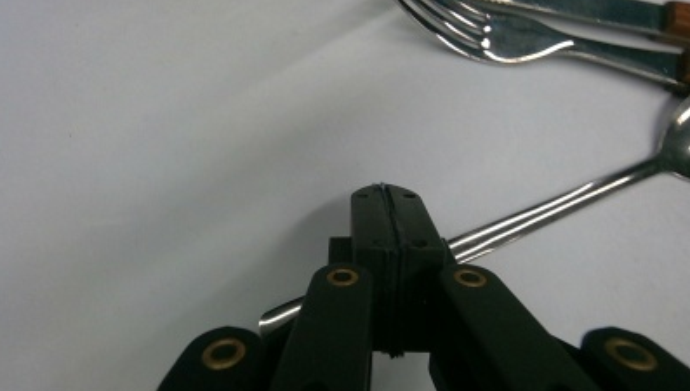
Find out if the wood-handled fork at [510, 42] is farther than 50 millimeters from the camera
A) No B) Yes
B) Yes
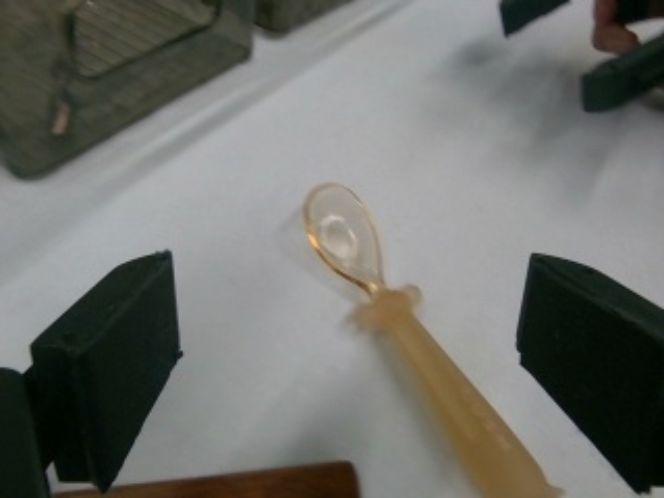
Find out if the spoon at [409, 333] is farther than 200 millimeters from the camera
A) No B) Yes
A) No
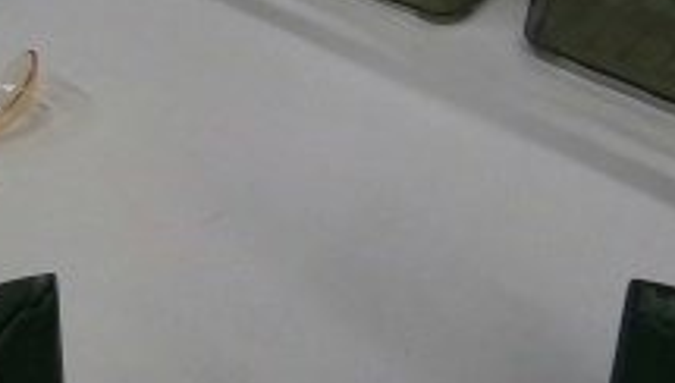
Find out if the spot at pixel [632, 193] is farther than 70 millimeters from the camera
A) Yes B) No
A) Yes
